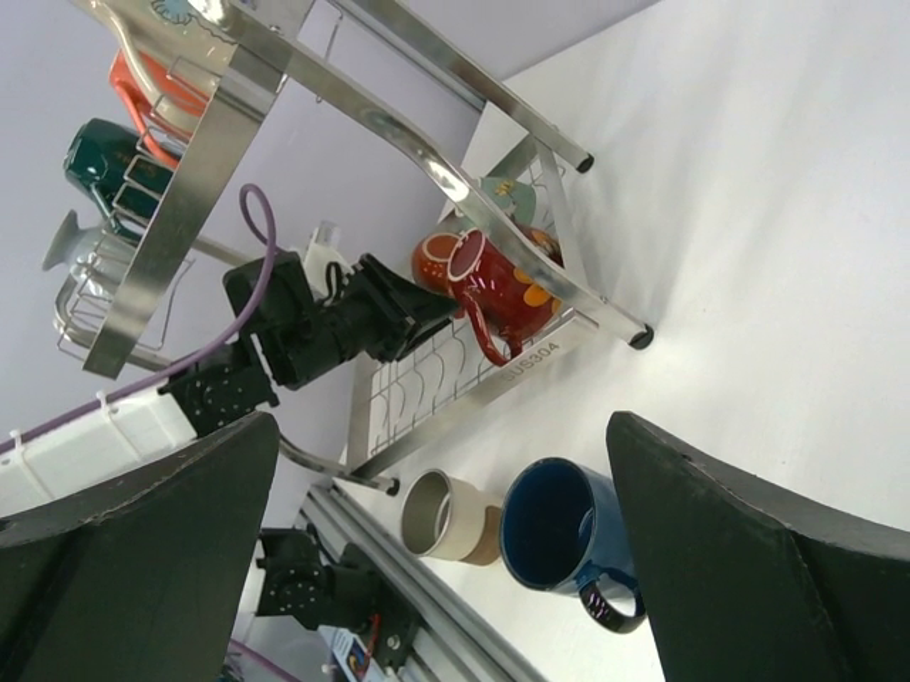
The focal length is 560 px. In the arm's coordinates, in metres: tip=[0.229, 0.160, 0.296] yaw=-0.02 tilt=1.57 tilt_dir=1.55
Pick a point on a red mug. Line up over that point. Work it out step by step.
Red mug: at (506, 306)
Spot straight below the gripper: (866, 606)
Gap right in the image ~ -0.146 m
Gap up in the image ~ 0.266 m
Image right, in the arm's axes = (cos(yaw), sin(yaw)) = (cos(-0.02), sin(-0.02)) = (1.000, -0.020)
Image up, in the arm's axes = (-sin(yaw), cos(yaw)) = (0.020, 1.000)
Move = gap right * image right + gap up * image up = -0.146 * (1.000, -0.020) + 0.266 * (0.020, 1.000) = (-0.141, 0.269) m
Goal = tip + move = (0.229, 0.160) + (-0.141, 0.269) = (0.088, 0.429) m
Distance to move = sqrt((-0.141)**2 + 0.269**2) = 0.304 m
Already lined up (within 0.02 m)? 0.304 >= 0.02, so no
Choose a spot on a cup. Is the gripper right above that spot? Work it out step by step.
Cup: at (450, 519)
Spot straight below the gripper: (866, 606)
Gap right in the image ~ -0.249 m
Gap up in the image ~ 0.107 m
Image right, in the arm's axes = (cos(yaw), sin(yaw)) = (cos(-0.02), sin(-0.02)) = (1.000, -0.020)
Image up, in the arm's axes = (-sin(yaw), cos(yaw)) = (0.020, 1.000)
Move = gap right * image right + gap up * image up = -0.249 * (1.000, -0.020) + 0.107 * (0.020, 1.000) = (-0.247, 0.112) m
Goal = tip + move = (0.229, 0.160) + (-0.247, 0.112) = (-0.018, 0.272) m
Distance to move = sqrt((-0.247)**2 + 0.112**2) = 0.271 m
Lined up (within 0.02 m)? 0.271 >= 0.02, so no
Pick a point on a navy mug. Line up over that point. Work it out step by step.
Navy mug: at (563, 543)
Spot straight below the gripper: (866, 606)
Gap right in the image ~ -0.178 m
Gap up in the image ~ 0.079 m
Image right, in the arm's axes = (cos(yaw), sin(yaw)) = (cos(-0.02), sin(-0.02)) = (1.000, -0.020)
Image up, in the arm's axes = (-sin(yaw), cos(yaw)) = (0.020, 1.000)
Move = gap right * image right + gap up * image up = -0.178 * (1.000, -0.020) + 0.079 * (0.020, 1.000) = (-0.176, 0.083) m
Goal = tip + move = (0.229, 0.160) + (-0.176, 0.083) = (0.053, 0.243) m
Distance to move = sqrt((-0.176)**2 + 0.083**2) = 0.195 m
Already lined up (within 0.02 m)? 0.195 >= 0.02, so no
